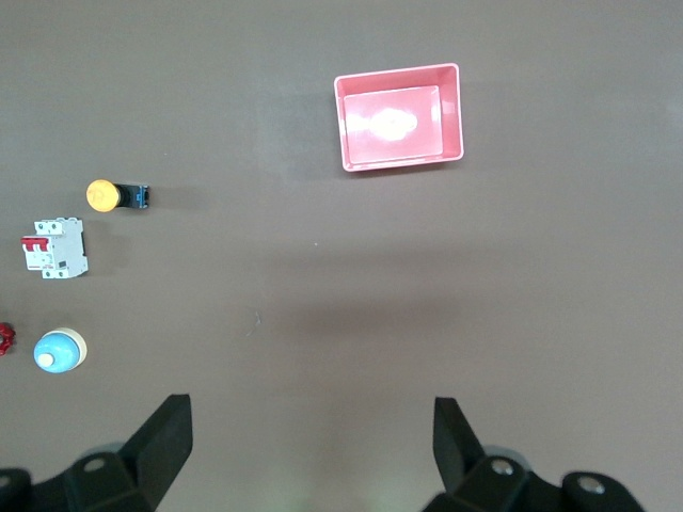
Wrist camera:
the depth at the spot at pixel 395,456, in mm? 638 millimetres
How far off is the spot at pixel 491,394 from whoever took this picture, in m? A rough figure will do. 0.62 metres
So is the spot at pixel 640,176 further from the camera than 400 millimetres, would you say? yep
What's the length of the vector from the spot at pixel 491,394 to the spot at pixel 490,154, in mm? 351 millimetres
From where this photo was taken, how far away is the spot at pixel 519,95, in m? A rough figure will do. 0.54 metres
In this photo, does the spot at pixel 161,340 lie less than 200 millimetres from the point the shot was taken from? nope
